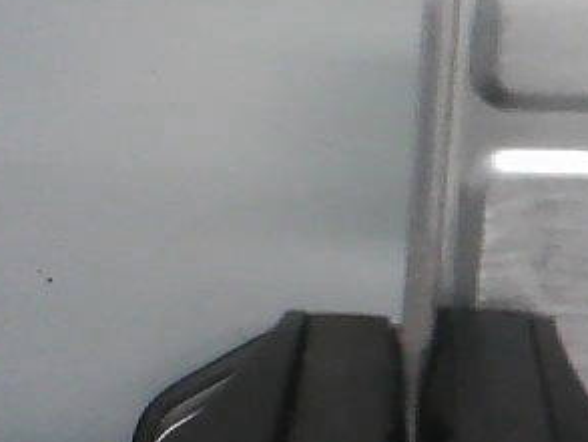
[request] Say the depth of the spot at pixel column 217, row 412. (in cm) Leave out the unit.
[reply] 9.2
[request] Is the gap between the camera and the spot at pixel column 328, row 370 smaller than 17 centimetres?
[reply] Yes
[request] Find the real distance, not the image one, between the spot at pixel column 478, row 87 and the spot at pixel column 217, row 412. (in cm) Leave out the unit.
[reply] 4.8
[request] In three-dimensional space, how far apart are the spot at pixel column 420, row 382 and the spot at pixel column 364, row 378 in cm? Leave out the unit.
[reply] 0.9
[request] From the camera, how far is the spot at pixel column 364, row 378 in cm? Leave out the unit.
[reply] 10.1
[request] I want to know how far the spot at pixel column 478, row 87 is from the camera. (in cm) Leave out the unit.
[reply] 11.3
